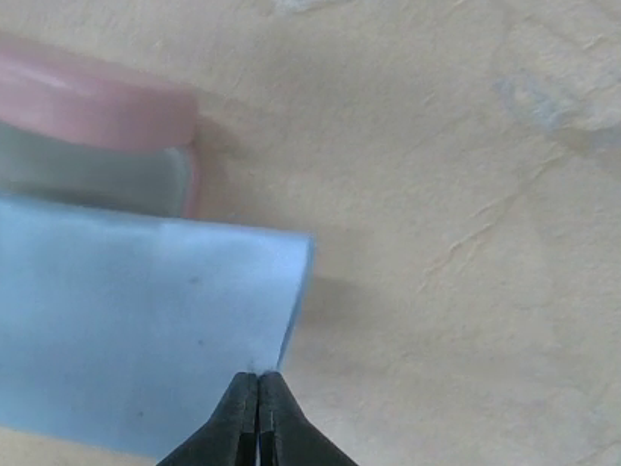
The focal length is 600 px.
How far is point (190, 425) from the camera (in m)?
0.160
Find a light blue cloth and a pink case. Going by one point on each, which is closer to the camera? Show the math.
Light blue cloth: pixel (87, 326), depth ≈ 16.2 cm
Pink case: pixel (120, 126), depth ≈ 12.7 cm
Comparison: 12.7 < 16.2
Closer to the camera: pink case
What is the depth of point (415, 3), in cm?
18.3
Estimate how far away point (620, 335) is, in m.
0.197
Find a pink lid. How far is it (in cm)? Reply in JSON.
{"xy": [56, 94], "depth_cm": 12.2}
